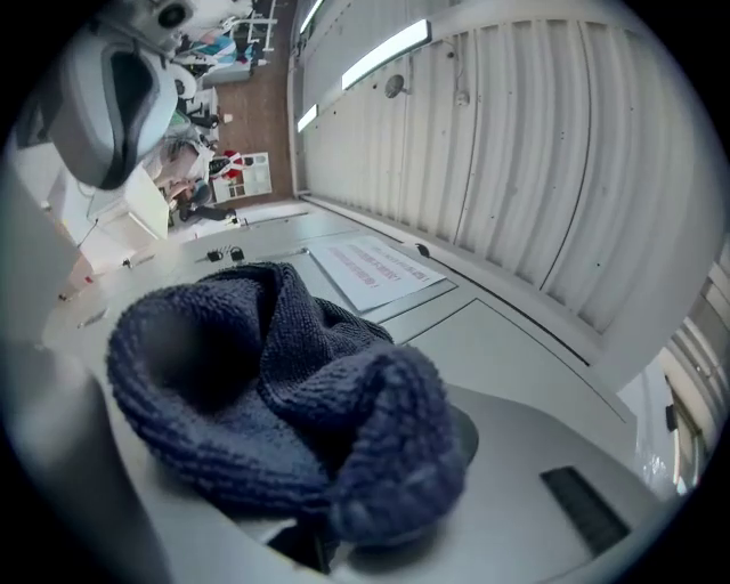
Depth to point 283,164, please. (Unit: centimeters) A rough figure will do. roughly 380 centimeters
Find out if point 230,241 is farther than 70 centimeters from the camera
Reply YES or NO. NO
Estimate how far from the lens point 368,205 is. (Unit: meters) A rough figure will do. roughly 2.26 meters
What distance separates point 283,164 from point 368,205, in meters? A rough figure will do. roughly 3.48 meters
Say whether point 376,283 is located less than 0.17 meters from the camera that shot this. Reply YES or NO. NO
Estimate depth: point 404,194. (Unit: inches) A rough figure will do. roughly 66 inches
